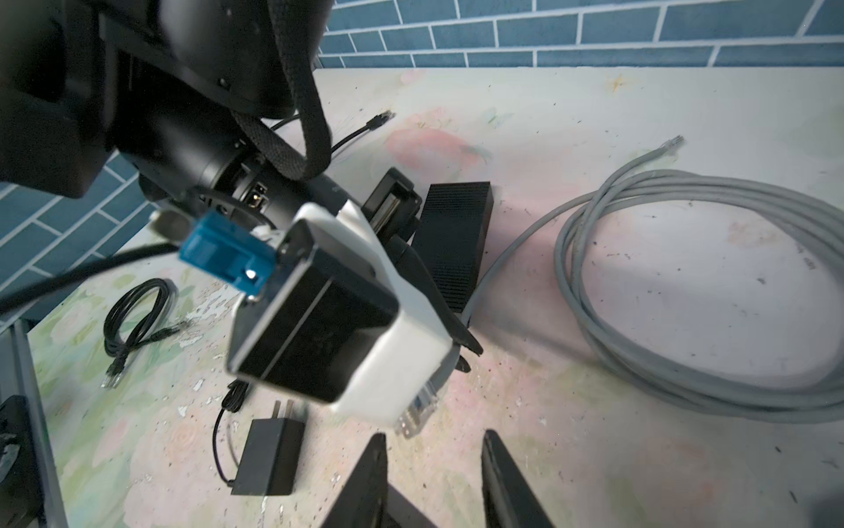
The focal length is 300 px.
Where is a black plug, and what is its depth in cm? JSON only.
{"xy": [265, 477], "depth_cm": 21.5}
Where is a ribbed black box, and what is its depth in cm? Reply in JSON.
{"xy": [449, 239], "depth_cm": 27.9}
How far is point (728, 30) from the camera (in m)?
0.328
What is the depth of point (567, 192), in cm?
30.0
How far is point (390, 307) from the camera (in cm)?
7.3
